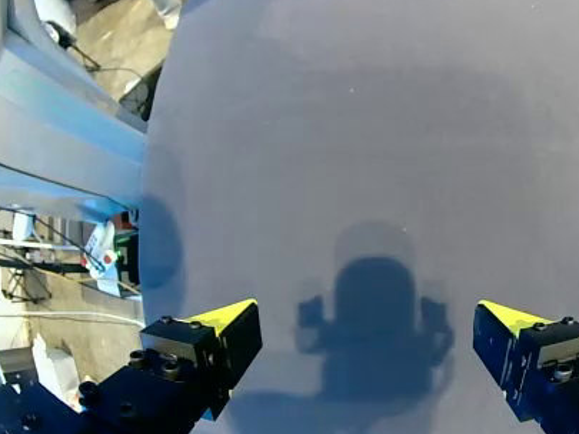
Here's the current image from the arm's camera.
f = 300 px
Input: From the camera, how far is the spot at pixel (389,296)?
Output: 24.1 centimetres
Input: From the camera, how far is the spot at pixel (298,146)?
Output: 27.9 centimetres
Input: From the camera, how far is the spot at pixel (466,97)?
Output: 23.6 centimetres
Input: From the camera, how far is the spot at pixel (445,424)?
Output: 21.0 centimetres
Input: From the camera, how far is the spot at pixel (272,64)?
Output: 30.1 centimetres
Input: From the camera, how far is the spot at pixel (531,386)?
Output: 5.1 centimetres
